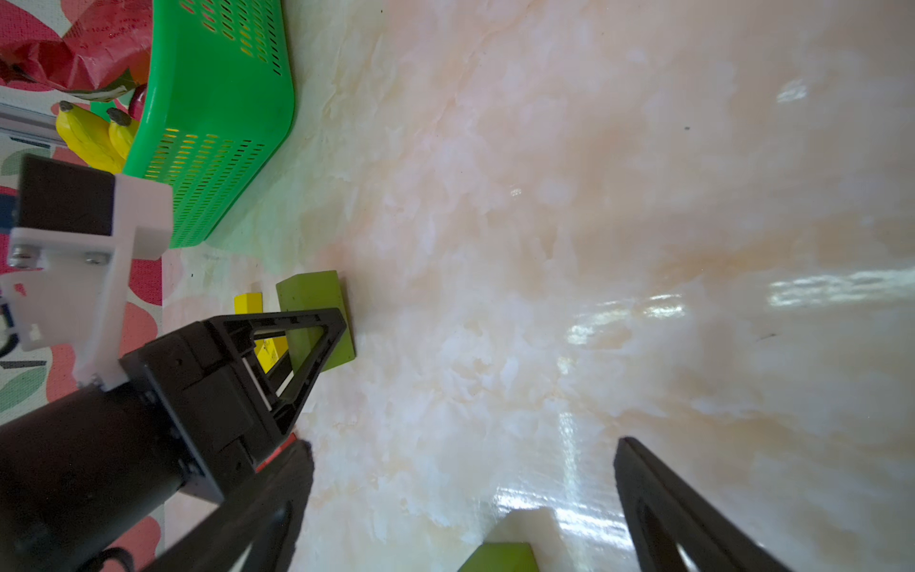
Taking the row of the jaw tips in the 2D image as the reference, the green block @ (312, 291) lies above it.
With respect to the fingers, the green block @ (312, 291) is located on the left.
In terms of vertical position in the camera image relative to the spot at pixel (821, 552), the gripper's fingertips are further up.
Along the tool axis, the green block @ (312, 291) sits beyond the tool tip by 12.6 cm.
